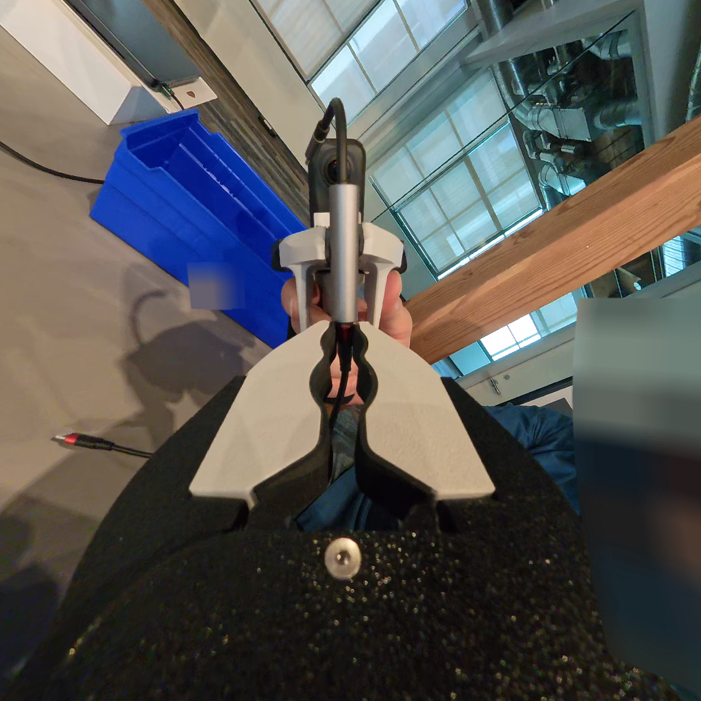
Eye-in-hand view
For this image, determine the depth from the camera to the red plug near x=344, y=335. The red plug near x=344, y=335 lies at roughly 13.2 centimeters from the camera.
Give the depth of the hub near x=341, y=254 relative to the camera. The distance from the camera to the hub near x=341, y=254 comes out to 12.0 centimeters.
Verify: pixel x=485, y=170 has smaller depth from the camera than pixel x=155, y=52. no
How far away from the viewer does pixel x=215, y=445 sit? By my estimate, pixel x=215, y=445 is 7.2 centimeters from the camera.
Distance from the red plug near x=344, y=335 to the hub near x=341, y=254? The actual distance between the hub near x=341, y=254 and the red plug near x=344, y=335 is close to 3.4 centimeters.
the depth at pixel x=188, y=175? From the viewpoint of this photo, pixel x=188, y=175 is 44.8 centimeters away.
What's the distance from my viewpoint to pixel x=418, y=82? In camera coordinates, pixel x=418, y=82 has a depth of 390.7 centimeters.
